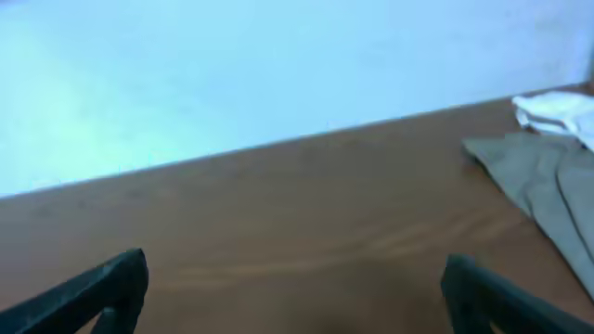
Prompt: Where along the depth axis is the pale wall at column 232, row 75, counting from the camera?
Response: In this image, the depth of the pale wall at column 232, row 75 is roughly 55.4 cm.

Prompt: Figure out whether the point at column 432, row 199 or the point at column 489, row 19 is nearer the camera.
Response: Between the point at column 489, row 19 and the point at column 432, row 199, the lens is nearest to the point at column 432, row 199.

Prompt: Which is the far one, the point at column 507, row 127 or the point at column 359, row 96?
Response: Given the point at column 507, row 127 and the point at column 359, row 96, the farther one from the lens is the point at column 359, row 96.

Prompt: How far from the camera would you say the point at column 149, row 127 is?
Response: In this image, the depth of the point at column 149, row 127 is roughly 60.1 cm.

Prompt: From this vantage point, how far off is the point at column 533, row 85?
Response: Looking through the camera, the point at column 533, row 85 is about 58.0 cm away.

